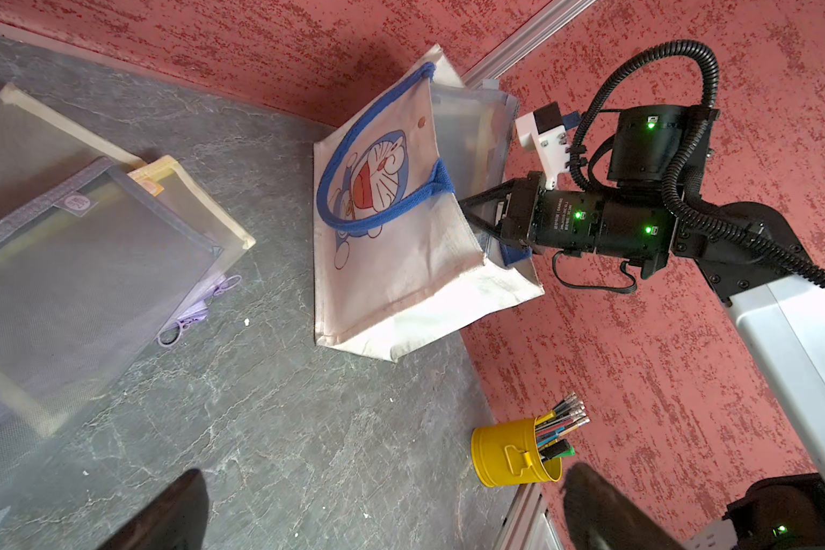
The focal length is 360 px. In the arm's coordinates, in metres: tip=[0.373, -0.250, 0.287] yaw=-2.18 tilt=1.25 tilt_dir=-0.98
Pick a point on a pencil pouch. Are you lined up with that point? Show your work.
Pencil pouch: pixel (467, 127)
Where the gripper would land if it went straight down: (91, 527)
Error right in the image ≈ 0.189 m
Error up in the image ≈ 0.402 m
Image right, in the arm's axes = (cos(yaw), sin(yaw)) = (cos(-2.18), sin(-2.18)) = (-0.572, -0.820)
Image up, in the arm's axes = (-sin(yaw), cos(yaw)) = (0.820, -0.572)
Move = error right × image right + error up × image up = 0.189 × (-0.572, -0.820) + 0.402 × (0.820, -0.572) = (0.222, -0.385) m
Goal = tip + move = (0.373, -0.250) + (0.222, -0.385) = (0.595, -0.635) m
Distance to move = √(0.222² + (-0.385)²) = 0.444 m
Lined up (within 0.02 m)? 0.444 ≥ 0.02, so no
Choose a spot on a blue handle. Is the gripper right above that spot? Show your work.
Blue handle: pixel (442, 181)
Where the gripper would land if it went straight down: (91, 527)
Error right in the image ≈ 0.124 m
Error up in the image ≈ 0.254 m
Image right, in the arm's axes = (cos(yaw), sin(yaw)) = (cos(-2.18), sin(-2.18)) = (-0.572, -0.820)
Image up, in the arm's axes = (-sin(yaw), cos(yaw)) = (0.820, -0.572)
Move = error right × image right + error up × image up = 0.124 × (-0.572, -0.820) + 0.254 × (0.820, -0.572) = (0.137, -0.247) m
Goal = tip + move = (0.373, -0.250) + (0.137, -0.247) = (0.510, -0.497) m
Distance to move = √(0.137² + (-0.247)²) = 0.282 m
Lined up (within 0.02 m)? 0.282 ≥ 0.02, so no
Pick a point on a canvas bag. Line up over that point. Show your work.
Canvas bag: pixel (400, 272)
Where the gripper would land if it went straight down: (91, 527)
Error right in the image ≈ 0.162 m
Error up in the image ≈ 0.218 m
Image right, in the arm's axes = (cos(yaw), sin(yaw)) = (cos(-2.18), sin(-2.18)) = (-0.572, -0.820)
Image up, in the arm's axes = (-sin(yaw), cos(yaw)) = (0.820, -0.572)
Move = error right × image right + error up × image up = 0.162 × (-0.572, -0.820) + 0.218 × (0.820, -0.572) = (0.086, -0.258) m
Goal = tip + move = (0.373, -0.250) + (0.086, -0.258) = (0.459, -0.508) m
Distance to move = √(0.086² + (-0.258)²) = 0.272 m
Lined up before moving (within 0.02 m)? 0.272 ≥ 0.02, so no
